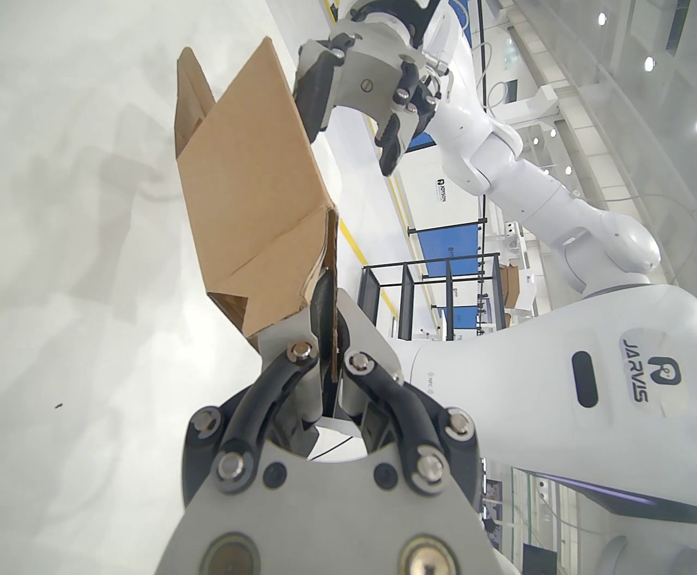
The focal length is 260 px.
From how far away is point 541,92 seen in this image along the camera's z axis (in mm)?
4081

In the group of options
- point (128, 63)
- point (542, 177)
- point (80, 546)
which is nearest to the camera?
point (80, 546)

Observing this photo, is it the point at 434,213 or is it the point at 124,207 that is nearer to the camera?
the point at 124,207

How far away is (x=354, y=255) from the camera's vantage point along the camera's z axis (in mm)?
2291

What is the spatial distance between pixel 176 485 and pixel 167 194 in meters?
0.28

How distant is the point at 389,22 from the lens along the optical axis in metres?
0.18

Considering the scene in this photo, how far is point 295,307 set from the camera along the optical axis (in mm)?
96

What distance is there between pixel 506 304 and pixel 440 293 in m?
2.71

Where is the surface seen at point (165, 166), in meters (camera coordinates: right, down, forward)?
(-0.165, -0.124, 0.249)

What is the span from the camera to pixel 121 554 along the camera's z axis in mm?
186

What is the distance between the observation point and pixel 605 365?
0.959 feet

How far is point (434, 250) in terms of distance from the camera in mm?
4136

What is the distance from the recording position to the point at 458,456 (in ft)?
0.21

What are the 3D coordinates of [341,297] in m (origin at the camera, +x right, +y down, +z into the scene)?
(0.004, 0.002, 0.120)

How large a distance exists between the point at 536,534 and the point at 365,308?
15.566 feet

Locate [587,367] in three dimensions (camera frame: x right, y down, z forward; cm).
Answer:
(32.2, 9.4, 30.9)

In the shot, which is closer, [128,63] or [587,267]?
[128,63]

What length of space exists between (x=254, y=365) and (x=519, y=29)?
729.0 cm

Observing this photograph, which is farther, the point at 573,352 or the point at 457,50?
the point at 573,352

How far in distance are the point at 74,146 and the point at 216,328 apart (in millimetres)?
203

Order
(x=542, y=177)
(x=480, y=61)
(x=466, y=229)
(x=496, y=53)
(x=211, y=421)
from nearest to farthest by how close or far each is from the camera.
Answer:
(x=211, y=421) < (x=542, y=177) < (x=480, y=61) < (x=466, y=229) < (x=496, y=53)

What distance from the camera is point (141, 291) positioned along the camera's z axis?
22.5 centimetres

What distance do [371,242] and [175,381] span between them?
102.54 inches
